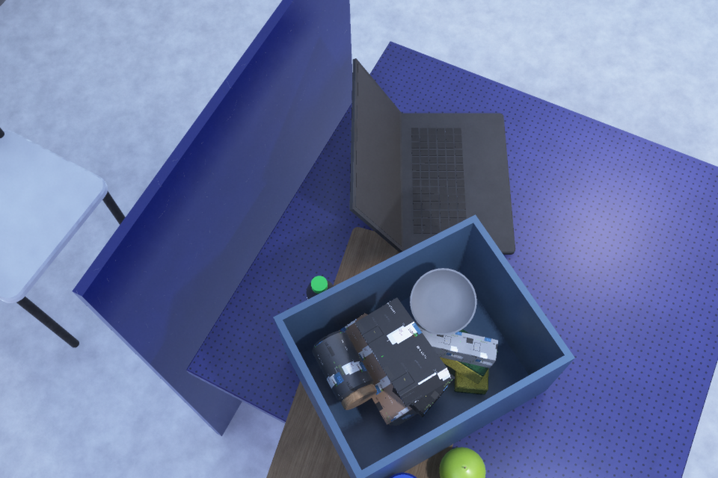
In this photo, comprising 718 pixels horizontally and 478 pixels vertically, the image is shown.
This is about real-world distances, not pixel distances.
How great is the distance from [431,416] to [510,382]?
166 millimetres

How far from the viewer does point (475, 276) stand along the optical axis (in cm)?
141.1

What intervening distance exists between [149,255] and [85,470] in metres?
1.216

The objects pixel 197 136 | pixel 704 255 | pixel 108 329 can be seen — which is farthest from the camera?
pixel 108 329

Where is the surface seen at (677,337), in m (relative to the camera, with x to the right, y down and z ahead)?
(0.623, 0.194, 1.418)

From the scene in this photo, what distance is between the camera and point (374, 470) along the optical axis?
1.107 meters

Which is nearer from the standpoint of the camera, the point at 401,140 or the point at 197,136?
the point at 197,136

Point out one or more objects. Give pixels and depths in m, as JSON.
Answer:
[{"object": "box", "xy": [403, 352], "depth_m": 1.190}, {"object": "laptop", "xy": [426, 169], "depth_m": 1.576}]

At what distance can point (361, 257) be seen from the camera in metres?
1.502

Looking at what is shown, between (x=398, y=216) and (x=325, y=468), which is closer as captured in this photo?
(x=325, y=468)

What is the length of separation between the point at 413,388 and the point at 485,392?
266 millimetres

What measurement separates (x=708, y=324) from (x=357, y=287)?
0.716 metres

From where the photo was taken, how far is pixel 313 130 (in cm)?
185.5

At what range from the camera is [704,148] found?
105.70 inches

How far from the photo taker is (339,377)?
1.260m

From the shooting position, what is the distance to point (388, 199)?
58.17 inches

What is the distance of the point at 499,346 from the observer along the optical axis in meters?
1.413

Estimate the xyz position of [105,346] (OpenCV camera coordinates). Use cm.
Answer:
(-83.6, 35.4, 239.1)
